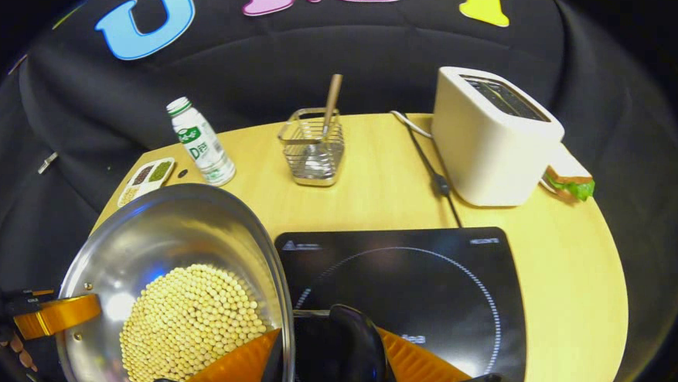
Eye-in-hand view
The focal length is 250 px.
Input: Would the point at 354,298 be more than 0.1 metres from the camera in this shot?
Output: Yep
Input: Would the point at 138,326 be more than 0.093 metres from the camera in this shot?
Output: Yep
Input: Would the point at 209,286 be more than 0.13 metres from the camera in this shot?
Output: Yep
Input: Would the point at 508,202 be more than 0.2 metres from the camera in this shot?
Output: Yep
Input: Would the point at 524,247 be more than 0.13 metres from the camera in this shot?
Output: Yep
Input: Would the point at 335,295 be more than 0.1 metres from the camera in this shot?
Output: Yep
